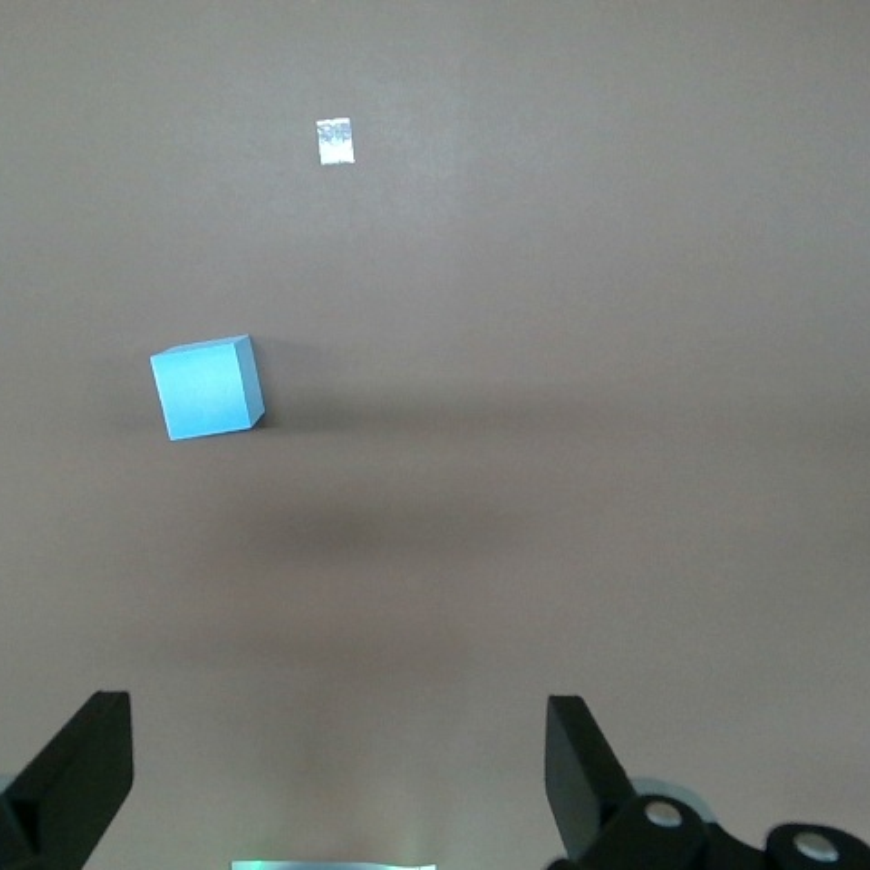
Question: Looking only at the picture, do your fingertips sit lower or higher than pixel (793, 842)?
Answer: Higher

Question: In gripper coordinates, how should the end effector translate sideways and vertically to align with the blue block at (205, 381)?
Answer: Left 11.6 cm and up 7.6 cm

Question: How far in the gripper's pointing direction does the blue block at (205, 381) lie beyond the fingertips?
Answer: 33.2 cm

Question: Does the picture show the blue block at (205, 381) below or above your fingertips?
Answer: Above

